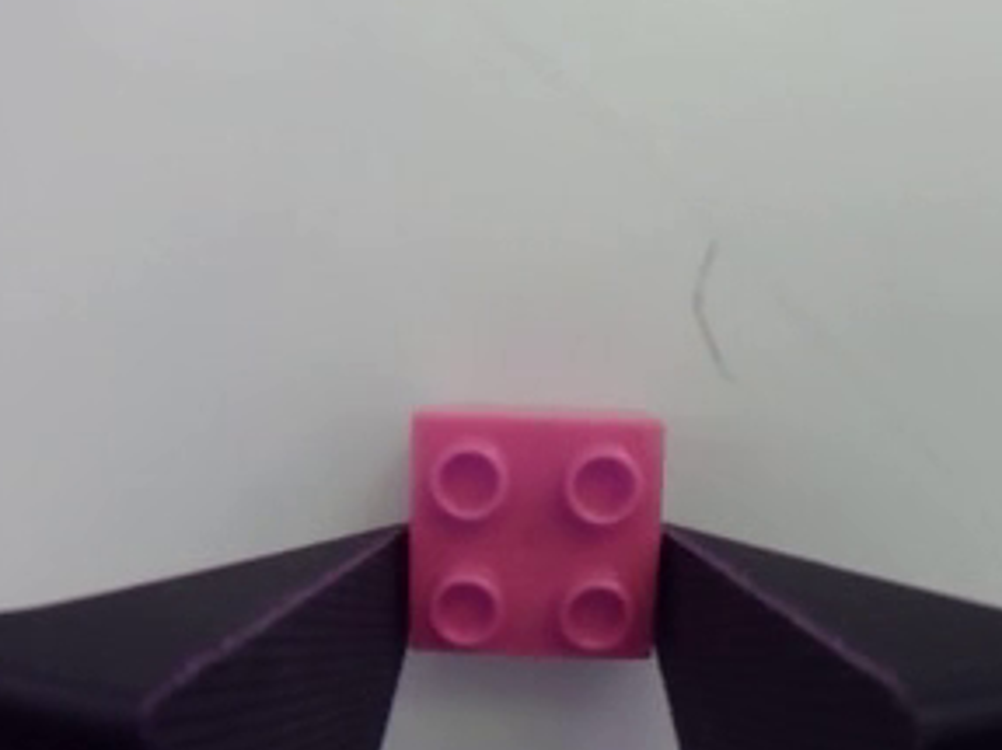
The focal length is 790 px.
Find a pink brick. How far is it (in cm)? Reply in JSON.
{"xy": [535, 525], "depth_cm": 9.5}
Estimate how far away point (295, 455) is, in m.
0.115
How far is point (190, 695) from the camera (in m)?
0.044
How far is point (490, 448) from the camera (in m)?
0.095
